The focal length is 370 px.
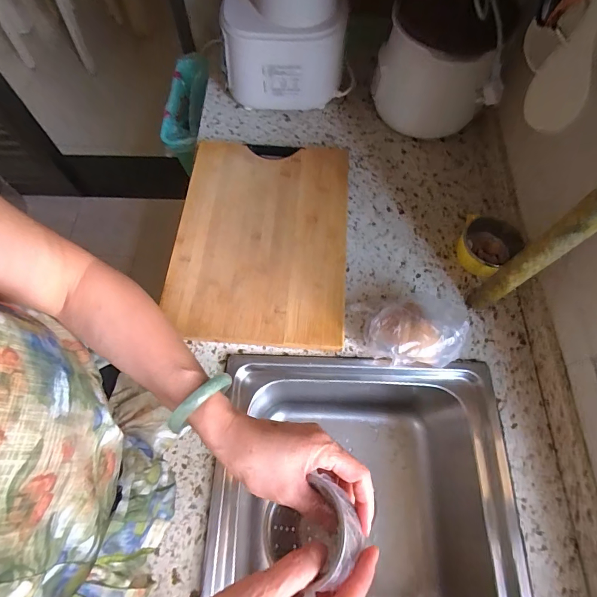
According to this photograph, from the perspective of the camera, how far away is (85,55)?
1811 millimetres

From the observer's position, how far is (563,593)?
0.471m

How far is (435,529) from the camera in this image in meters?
0.650

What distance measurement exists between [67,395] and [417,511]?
0.646 meters

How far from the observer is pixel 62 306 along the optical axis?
332 millimetres

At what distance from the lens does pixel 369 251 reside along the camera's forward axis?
0.658 m

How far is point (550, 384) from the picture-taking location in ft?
1.784

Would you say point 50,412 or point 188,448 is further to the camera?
point 188,448

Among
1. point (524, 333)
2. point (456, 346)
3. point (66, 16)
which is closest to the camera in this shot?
point (456, 346)

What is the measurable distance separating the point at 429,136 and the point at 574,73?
408mm

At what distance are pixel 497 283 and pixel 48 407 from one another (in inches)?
21.31

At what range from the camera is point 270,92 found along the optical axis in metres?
0.734

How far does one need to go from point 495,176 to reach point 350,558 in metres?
0.692

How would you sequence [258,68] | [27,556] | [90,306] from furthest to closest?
1. [258,68]
2. [90,306]
3. [27,556]

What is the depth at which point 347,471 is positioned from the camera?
0.307 m

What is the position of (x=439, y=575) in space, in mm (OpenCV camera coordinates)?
(233, 457, 630)

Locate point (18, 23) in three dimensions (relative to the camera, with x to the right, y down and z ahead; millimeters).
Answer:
(-1496, -1471, 1929)

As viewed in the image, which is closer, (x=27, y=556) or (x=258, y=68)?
(x=27, y=556)

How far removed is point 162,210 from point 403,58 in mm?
1302

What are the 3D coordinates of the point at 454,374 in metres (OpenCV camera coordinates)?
(0.237, 0.115, 0.572)

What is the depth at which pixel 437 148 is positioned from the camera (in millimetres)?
755

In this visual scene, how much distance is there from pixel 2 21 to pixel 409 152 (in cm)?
221.1
